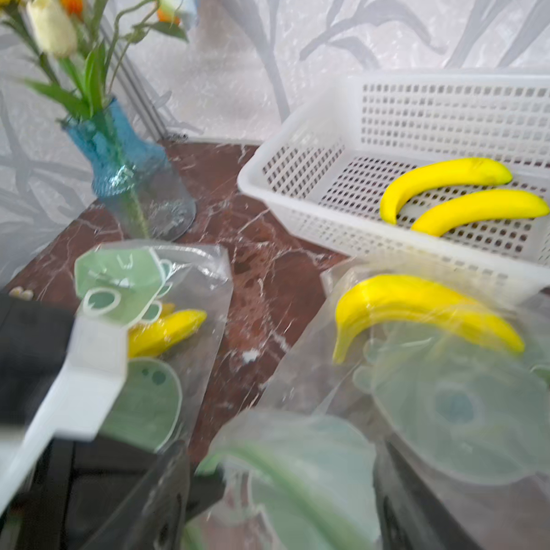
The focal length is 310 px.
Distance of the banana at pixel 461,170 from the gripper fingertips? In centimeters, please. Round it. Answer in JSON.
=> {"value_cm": 41}
